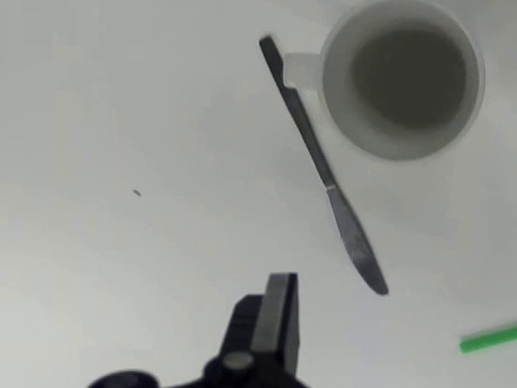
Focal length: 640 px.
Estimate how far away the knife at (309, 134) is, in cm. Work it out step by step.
Real size ~ 20.1 cm
Edge pixels: (267, 35), (377, 292)
Size in pixels = sqrt((377 - 267)**2 + (292 - 35)**2) = 280 px
Distance = focal length * real size / size in pixels = 640 * 20.1 / 280 = 45.9 cm
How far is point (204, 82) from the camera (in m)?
0.469
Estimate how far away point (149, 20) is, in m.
0.467
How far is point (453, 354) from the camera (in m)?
0.475
